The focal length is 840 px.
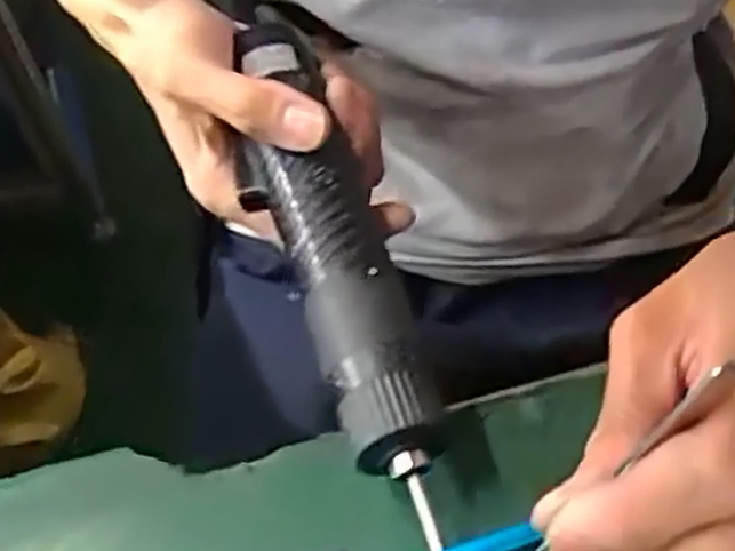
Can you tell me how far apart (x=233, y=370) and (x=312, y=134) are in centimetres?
24.2

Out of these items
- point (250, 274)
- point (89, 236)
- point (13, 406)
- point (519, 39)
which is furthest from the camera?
point (89, 236)

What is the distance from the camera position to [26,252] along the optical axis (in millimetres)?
1170

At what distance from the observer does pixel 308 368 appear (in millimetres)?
471

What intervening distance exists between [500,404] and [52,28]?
1.066 m

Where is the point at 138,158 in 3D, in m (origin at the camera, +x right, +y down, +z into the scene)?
(-0.327, -0.168, 1.261)

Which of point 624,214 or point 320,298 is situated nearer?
point 320,298

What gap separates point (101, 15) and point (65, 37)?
919 millimetres

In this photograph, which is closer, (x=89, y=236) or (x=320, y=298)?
(x=320, y=298)

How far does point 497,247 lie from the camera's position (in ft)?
1.605

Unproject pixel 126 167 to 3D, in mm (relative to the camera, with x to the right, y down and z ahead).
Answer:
(-342, -154, 1254)

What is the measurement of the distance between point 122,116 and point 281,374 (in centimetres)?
88.2

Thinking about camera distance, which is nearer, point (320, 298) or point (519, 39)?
point (320, 298)

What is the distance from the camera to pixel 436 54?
1.349 feet

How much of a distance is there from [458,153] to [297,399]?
0.160 metres

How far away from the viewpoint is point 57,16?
119.2 centimetres

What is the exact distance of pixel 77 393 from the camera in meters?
1.118

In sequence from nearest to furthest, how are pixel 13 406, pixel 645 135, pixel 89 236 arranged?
pixel 645 135 < pixel 13 406 < pixel 89 236

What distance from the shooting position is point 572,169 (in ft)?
1.453

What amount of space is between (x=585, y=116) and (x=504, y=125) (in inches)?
1.75

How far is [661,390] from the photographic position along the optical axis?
208 mm

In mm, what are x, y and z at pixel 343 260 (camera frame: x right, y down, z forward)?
(-8, -5, 290)

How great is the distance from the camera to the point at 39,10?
1166 millimetres
